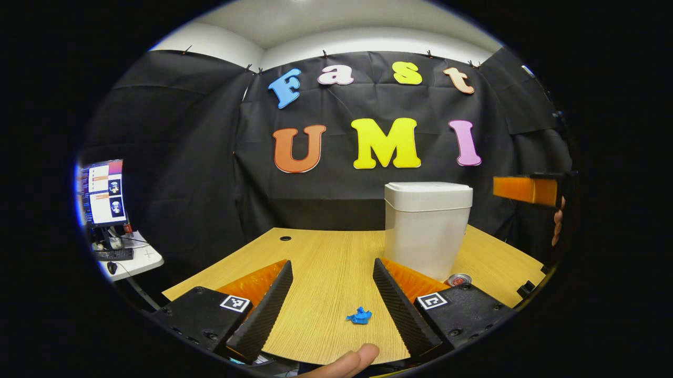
How far from the desk located at (x=326, y=257) is the point at (x=243, y=160)?
A: 725 mm
B: 1155 mm
Answer: A
How much distance separates the camera from the point at (x=285, y=199)?
A: 1162 mm
B: 828 mm
Answer: B
Checking: how far is the point at (x=373, y=226) from my camera right now?
A: 775 mm
B: 6471 mm
C: 1572 mm
D: 3189 mm
Answer: A
Give me the direct distance from the point at (x=439, y=114) to the point at (x=285, y=199).
A: 971 mm
B: 2028 mm
C: 465 mm
Answer: A
please estimate depth for the desk located at (x=326, y=257)
A: 306 mm
B: 1372 mm
C: 832 mm
D: 505 mm
Answer: D
How do the point at (x=251, y=296) and the point at (x=243, y=160) compare, which is closer to the camera?
A: the point at (x=251, y=296)
B: the point at (x=243, y=160)
Answer: A
